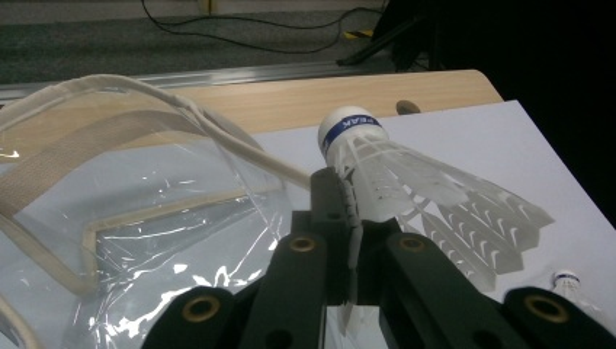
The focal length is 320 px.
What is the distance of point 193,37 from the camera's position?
1354 mm

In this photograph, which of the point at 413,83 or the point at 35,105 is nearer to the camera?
the point at 35,105

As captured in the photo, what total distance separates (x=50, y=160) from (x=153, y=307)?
0.15m

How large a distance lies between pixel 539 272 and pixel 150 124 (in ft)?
1.68

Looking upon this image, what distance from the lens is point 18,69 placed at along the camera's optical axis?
1.08m

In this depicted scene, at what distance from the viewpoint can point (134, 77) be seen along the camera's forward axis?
1176mm

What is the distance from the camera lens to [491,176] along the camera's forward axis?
1.623 feet

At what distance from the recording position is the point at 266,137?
40.8cm

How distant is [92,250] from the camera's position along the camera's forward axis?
0.29m

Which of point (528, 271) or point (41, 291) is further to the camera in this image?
point (528, 271)

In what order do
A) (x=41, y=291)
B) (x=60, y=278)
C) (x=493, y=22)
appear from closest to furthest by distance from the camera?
(x=60, y=278)
(x=41, y=291)
(x=493, y=22)

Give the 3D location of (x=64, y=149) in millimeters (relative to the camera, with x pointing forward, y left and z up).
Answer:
(236, 184, 19)

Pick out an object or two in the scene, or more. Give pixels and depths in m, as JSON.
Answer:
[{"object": "bag", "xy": [109, 218], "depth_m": 0.309}]

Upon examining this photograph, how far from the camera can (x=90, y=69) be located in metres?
1.15

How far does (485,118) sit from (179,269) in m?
0.54

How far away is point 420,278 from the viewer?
6.0 centimetres

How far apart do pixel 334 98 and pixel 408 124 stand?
0.12 metres

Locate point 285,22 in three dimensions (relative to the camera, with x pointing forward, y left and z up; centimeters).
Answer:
(157.0, 11.5, 76.0)
